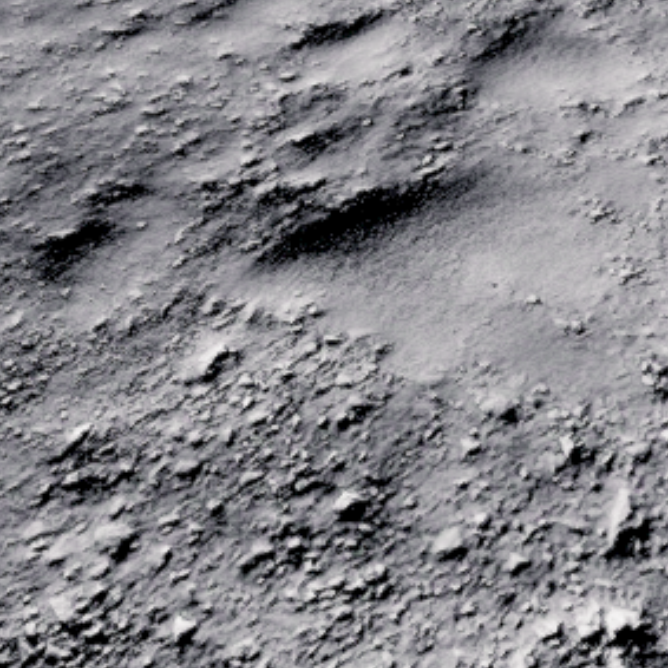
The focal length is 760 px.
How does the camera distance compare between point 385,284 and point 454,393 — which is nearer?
point 454,393

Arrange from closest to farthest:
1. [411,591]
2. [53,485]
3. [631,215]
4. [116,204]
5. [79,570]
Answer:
[411,591] → [79,570] → [53,485] → [631,215] → [116,204]

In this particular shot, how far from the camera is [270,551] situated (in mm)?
2621

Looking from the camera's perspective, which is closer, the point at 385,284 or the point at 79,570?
the point at 79,570

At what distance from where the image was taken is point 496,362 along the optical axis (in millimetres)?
2868

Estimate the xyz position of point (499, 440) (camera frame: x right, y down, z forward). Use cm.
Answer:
(58, 35, 270)

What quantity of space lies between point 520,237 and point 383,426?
1.06 m

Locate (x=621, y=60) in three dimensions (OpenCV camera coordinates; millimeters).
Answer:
(1598, -1518, 3943)

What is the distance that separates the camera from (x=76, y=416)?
10.1 feet

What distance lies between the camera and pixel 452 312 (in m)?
3.04

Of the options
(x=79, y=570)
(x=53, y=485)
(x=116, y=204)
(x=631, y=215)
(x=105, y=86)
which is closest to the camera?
(x=79, y=570)

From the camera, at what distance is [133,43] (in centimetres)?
488

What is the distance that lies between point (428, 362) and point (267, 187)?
1.42 meters

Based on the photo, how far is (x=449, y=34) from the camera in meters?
4.48

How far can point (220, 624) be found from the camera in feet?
8.19

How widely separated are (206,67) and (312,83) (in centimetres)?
74

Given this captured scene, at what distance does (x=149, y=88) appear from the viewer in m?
4.51

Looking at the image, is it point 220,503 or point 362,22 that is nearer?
point 220,503

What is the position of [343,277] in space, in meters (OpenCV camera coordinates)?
(0.04, -0.26, 3.29)

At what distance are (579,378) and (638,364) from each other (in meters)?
0.22

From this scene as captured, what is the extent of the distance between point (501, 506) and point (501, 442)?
221 mm

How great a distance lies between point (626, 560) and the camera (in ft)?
7.93

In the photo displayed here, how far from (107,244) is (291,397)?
4.49ft
